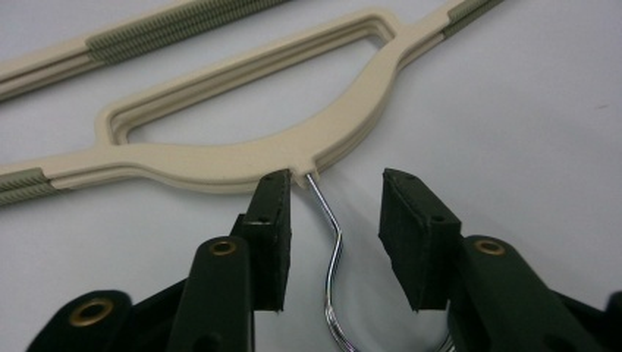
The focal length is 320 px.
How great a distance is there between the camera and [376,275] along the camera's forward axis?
118 millimetres

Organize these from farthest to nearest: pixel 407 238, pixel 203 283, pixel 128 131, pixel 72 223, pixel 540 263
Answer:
pixel 128 131 → pixel 72 223 → pixel 540 263 → pixel 407 238 → pixel 203 283

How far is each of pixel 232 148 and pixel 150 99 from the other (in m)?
0.064

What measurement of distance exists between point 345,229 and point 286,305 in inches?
1.43

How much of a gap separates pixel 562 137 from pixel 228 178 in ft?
0.468

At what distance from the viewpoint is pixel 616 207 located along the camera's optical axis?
4.82 inches

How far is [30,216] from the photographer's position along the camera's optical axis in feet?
0.463

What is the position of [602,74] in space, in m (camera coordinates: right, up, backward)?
(0.139, 0.048, -0.151)

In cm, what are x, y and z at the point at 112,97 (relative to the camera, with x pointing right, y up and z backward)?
(-10.6, 4.2, -16.9)

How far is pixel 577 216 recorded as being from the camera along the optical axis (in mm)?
122

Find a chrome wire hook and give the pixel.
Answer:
(336,254)

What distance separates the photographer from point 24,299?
0.124m

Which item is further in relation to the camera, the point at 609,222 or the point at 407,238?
the point at 609,222

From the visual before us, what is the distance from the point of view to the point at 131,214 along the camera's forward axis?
137 millimetres

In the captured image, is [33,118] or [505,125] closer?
[505,125]

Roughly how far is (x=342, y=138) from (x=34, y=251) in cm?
13.9

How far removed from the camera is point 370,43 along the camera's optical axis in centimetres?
17.2

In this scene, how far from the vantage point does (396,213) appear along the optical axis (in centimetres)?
8.7
